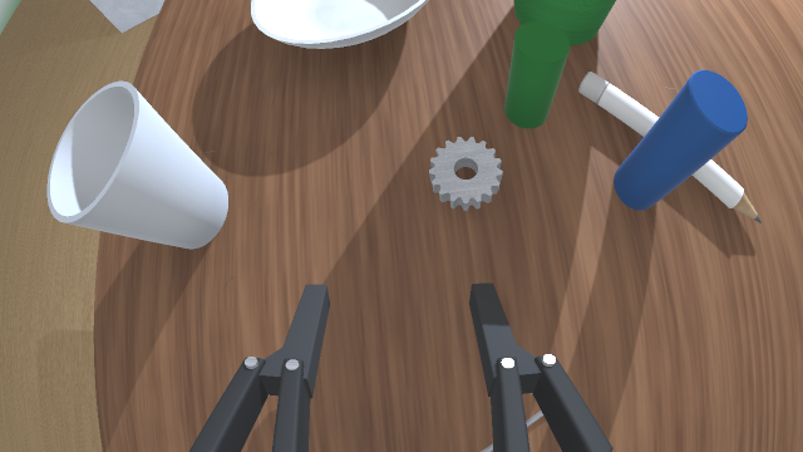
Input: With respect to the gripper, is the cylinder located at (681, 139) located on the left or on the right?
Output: right
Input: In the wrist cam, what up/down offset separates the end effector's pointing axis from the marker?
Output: 3 inches up
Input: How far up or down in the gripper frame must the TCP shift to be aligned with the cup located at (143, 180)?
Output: 2 inches up
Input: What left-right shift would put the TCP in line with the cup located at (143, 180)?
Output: 4 inches to the left
